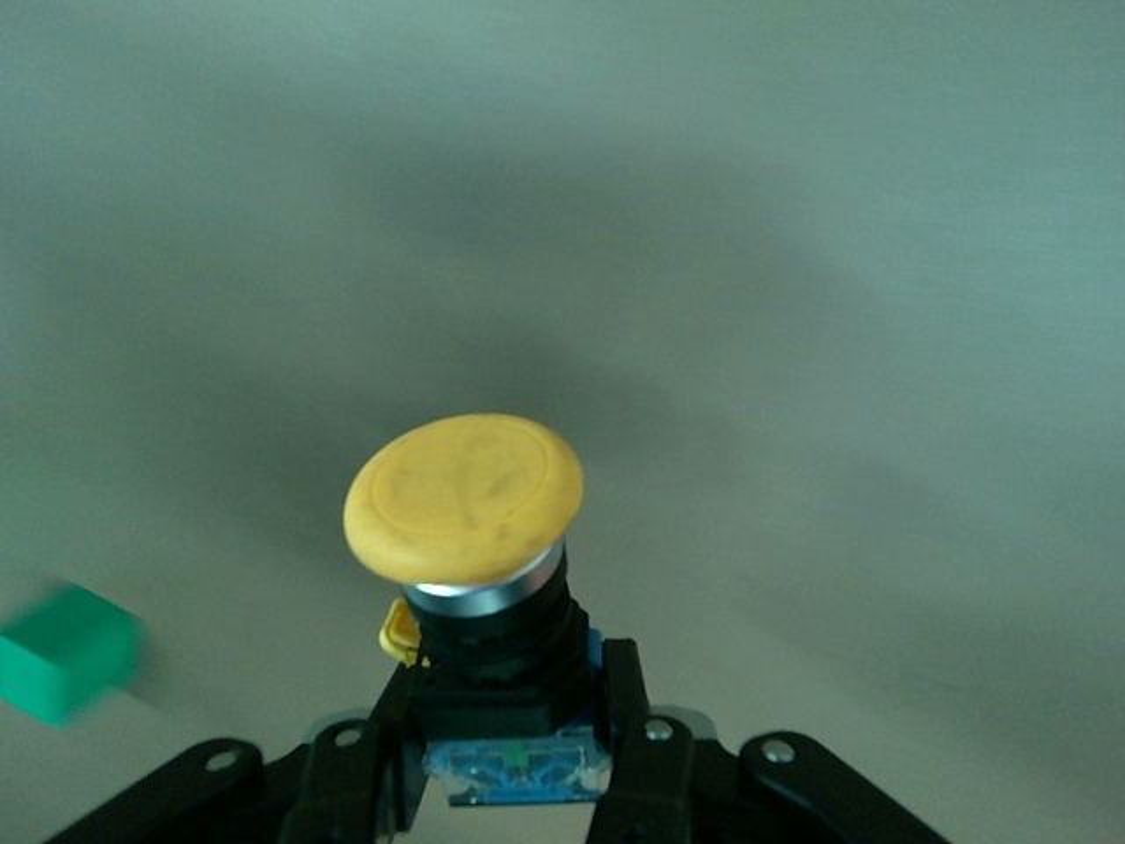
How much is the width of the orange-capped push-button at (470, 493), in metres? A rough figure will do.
0.04 metres
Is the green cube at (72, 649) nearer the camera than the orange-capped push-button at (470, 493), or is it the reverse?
the orange-capped push-button
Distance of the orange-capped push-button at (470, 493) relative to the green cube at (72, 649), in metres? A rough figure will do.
0.41 metres
